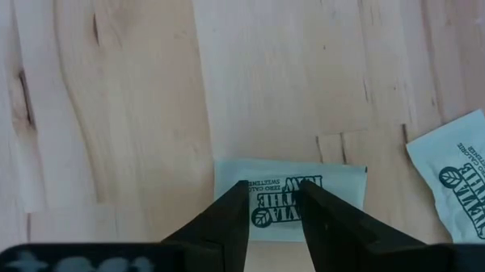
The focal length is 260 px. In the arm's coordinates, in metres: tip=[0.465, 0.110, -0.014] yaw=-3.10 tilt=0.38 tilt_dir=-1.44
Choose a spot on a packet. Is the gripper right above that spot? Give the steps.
Packet: pixel (288, 196)
Going straight down, the gripper lands at: (277, 193)
Gap right in the picture: about 0.003 m
Gap up in the picture: about 0.000 m
Picture right, in the arm's axes = (cos(yaw), sin(yaw)) = (cos(-3.10), sin(-3.10)) = (-0.999, -0.042)
Picture up, in the arm's axes = (-sin(yaw), cos(yaw)) = (0.042, -0.999)
Move = gap right * picture right + gap up * picture up = 0.003 * (-0.999, -0.042) + 0.000 * (0.042, -0.999) = (-0.003, 0.000) m
Goal = tip + move = (0.465, 0.110) + (-0.003, 0.000) = (0.462, 0.110) m
Distance to move = sqrt((-0.003)^2 + 0.000^2) = 0.003 m
Lined up (within 0.02 m)? 0.003 < 0.02, so yes
